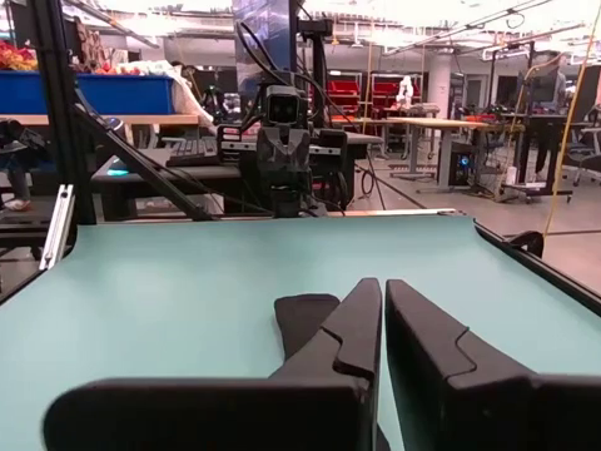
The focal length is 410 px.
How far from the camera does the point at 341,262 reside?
624 millimetres

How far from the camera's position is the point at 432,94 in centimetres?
506.6

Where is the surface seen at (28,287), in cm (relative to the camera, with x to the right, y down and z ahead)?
(-34.1, 7.8, 54.5)

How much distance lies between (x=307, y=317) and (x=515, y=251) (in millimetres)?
388

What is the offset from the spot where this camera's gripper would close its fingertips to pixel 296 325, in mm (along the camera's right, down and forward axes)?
(-25, 90, 340)

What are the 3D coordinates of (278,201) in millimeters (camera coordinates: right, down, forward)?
(-40, -47, 801)

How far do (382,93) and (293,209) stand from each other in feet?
14.787

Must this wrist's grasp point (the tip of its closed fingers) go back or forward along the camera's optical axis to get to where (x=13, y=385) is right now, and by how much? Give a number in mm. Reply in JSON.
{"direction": "forward", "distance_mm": 256}

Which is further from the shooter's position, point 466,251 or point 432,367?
point 466,251

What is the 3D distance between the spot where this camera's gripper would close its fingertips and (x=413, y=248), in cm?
59.4

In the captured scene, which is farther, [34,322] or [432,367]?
[34,322]

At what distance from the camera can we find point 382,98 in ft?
16.101

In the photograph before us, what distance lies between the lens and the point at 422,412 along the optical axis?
0.070 meters

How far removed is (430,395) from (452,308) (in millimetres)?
449

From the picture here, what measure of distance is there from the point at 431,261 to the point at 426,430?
22.92 inches

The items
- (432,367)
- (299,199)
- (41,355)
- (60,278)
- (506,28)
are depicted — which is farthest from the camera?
(506,28)

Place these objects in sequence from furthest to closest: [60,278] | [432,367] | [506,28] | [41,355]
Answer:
[506,28] > [60,278] > [41,355] > [432,367]

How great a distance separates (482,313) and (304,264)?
0.263 m

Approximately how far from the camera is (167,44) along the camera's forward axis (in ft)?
15.257

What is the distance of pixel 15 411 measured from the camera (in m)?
0.329

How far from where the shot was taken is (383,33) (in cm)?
480.9

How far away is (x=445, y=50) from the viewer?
491.4cm

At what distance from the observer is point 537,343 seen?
0.399 metres

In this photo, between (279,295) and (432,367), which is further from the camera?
(279,295)

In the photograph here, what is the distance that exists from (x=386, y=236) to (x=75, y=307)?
0.492m

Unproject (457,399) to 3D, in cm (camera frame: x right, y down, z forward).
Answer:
(2.2, 2.4, 5.4)

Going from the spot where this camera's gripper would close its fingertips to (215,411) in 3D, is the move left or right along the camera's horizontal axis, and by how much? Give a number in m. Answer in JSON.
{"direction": "left", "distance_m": 0.029}
